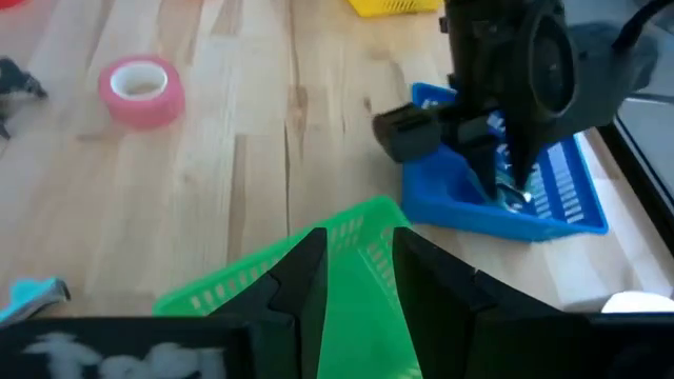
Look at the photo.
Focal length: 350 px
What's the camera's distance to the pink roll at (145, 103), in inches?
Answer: 10.7in.
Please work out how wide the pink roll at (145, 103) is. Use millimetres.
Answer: 58mm.
